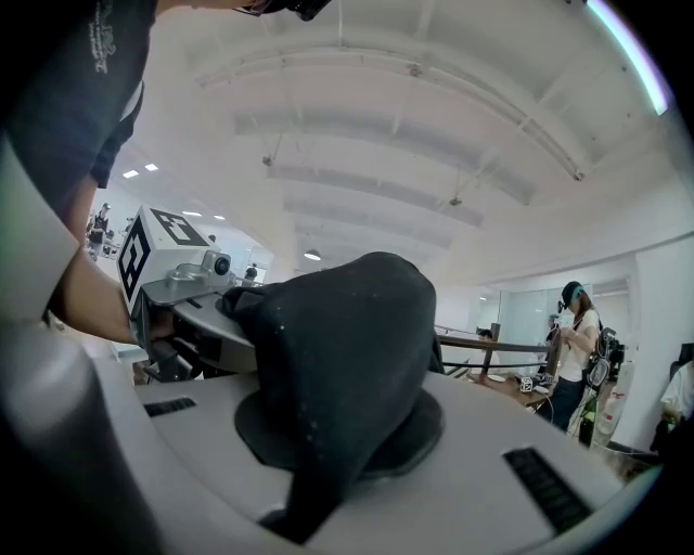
Operator: Where along the depth axis is the surface at x=446, y=201, counting from the camera?
Robot: 3.01 metres
Operator: whats closer to the camera the surface at x=486, y=181 or the surface at x=453, y=185
Robot: the surface at x=486, y=181
Operator: Taking 9 metres as the threshold, is the surface at x=444, y=256 beyond it from the camera? Yes or no?
Robot: no
Operator: I want to know how far the surface at x=344, y=198 is from the camera.
Robot: 3.95 metres
Operator: What's the z-distance of the surface at x=238, y=156 from the camera?
Robot: 2.68 metres
Operator: i need the depth for the surface at x=348, y=137
Robot: 2.14 metres
